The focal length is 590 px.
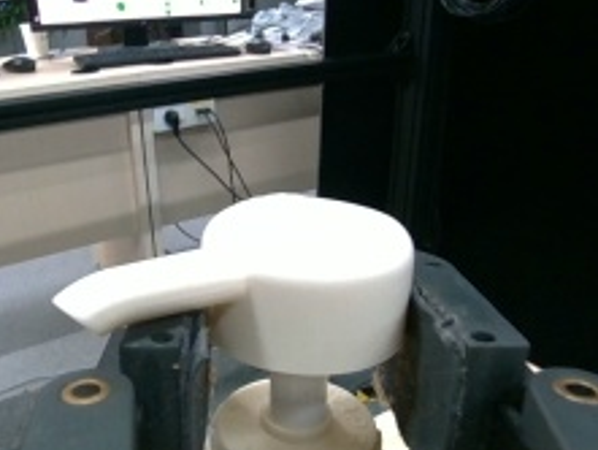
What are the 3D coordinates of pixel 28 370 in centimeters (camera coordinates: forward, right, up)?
(152.5, -74.0, -39.6)

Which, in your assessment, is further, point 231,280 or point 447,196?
point 447,196

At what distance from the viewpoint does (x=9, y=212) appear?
1.33 metres

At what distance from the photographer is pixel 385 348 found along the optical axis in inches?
3.54

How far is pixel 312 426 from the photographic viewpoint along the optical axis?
0.317 ft

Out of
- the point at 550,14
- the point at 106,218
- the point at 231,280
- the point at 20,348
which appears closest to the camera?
the point at 231,280

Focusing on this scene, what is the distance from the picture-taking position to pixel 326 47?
1198 millimetres

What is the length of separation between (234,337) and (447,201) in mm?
1311

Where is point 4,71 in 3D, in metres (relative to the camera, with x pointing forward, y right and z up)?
(1.411, -0.735, 0.382)

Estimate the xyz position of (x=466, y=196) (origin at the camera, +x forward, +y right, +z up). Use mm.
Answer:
(1309, 359, 60)

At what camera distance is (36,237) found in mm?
1387

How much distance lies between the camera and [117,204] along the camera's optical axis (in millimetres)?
1488

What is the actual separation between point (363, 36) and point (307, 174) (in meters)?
0.65

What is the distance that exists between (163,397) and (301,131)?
1.70 meters

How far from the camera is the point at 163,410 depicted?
7.5cm

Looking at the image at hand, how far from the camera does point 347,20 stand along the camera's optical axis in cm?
119.2

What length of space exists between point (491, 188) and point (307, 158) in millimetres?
668

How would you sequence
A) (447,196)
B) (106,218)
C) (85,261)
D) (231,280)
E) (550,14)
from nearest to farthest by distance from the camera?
(231,280), (550,14), (447,196), (106,218), (85,261)

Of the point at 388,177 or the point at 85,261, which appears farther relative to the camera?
the point at 85,261

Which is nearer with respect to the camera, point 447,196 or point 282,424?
point 282,424

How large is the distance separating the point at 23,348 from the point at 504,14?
4.794ft

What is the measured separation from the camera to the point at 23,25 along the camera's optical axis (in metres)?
1.56

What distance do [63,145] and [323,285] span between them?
4.607 feet
